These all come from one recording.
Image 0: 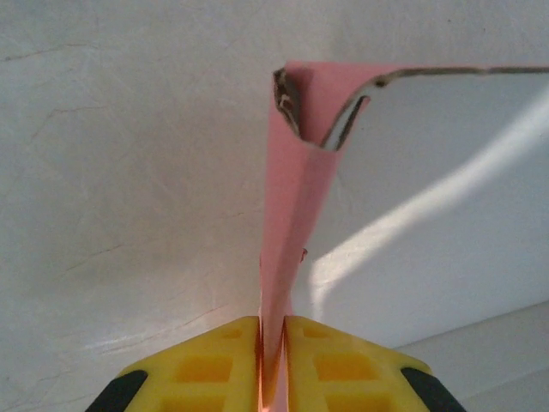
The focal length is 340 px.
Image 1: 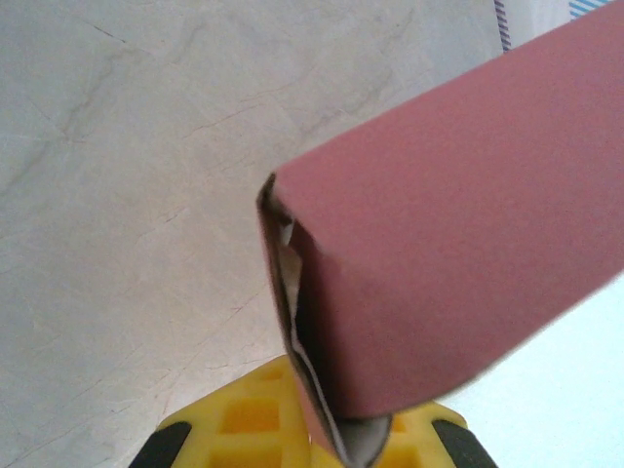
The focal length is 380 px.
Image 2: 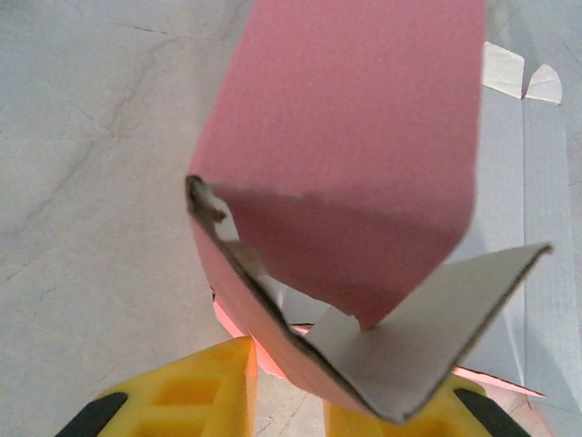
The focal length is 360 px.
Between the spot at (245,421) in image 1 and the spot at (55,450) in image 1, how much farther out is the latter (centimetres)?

About 12.9 centimetres further away.

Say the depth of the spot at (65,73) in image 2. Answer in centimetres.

About 17.8 centimetres from the camera.

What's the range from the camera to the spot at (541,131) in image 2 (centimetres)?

Around 24.6 centimetres.

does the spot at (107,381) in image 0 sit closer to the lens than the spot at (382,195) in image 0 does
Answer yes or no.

yes

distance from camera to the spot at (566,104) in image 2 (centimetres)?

Roughly 26.3 centimetres.

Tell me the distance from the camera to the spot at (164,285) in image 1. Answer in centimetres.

Roughly 24.1 centimetres from the viewpoint.

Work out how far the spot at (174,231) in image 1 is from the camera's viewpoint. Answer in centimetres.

Depth: 24.6 centimetres.

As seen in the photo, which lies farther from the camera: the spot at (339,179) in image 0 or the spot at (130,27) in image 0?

Probably the spot at (339,179) in image 0.

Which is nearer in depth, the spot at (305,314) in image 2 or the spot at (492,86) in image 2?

The spot at (305,314) in image 2 is closer.

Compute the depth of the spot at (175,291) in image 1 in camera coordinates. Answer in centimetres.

Looks like 24.5 centimetres.

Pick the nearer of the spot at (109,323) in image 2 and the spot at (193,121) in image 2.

The spot at (109,323) in image 2 is nearer the lens.

